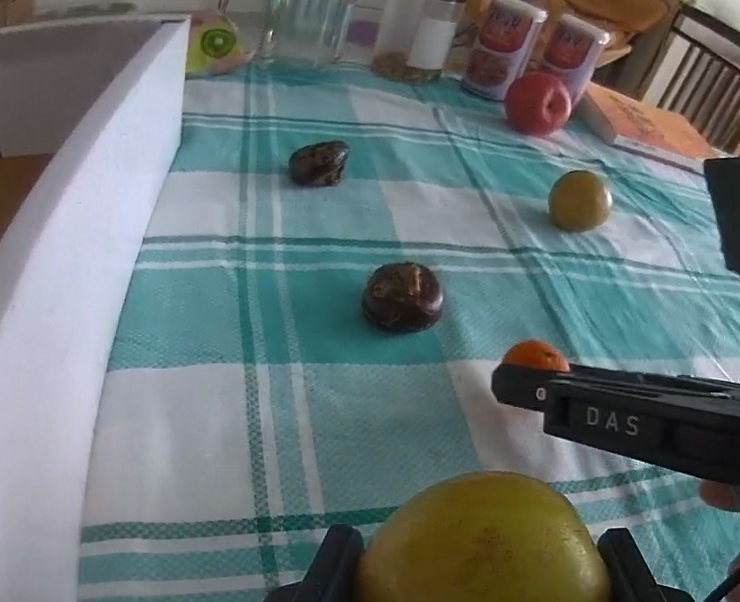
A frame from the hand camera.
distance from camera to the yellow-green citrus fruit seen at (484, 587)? It's about 8.2 centimeters away.
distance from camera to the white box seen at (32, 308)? It's about 14.4 centimeters away.
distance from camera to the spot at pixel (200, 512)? It's about 19.7 centimeters away.
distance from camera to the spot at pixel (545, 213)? It's about 42.5 centimeters away.
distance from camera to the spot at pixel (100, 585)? It's about 16.6 centimeters away.
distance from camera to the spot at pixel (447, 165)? It's about 44.5 centimeters away.
